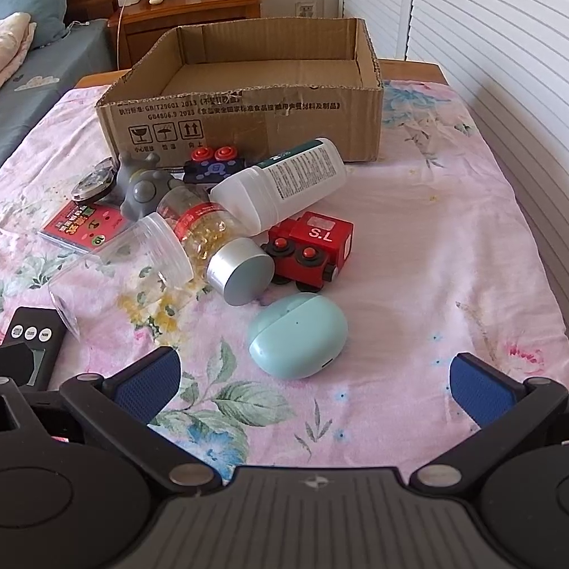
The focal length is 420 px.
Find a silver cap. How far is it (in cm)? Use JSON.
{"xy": [241, 270], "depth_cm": 24.7}
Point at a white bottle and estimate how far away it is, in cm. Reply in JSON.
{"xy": [285, 183], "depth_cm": 27.7}
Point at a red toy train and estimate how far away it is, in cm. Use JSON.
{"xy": [310, 247], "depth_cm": 26.8}
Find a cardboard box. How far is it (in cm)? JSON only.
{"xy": [257, 69], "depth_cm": 50.9}
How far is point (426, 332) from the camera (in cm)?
25.9
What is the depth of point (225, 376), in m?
0.239
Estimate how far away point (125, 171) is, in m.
0.316
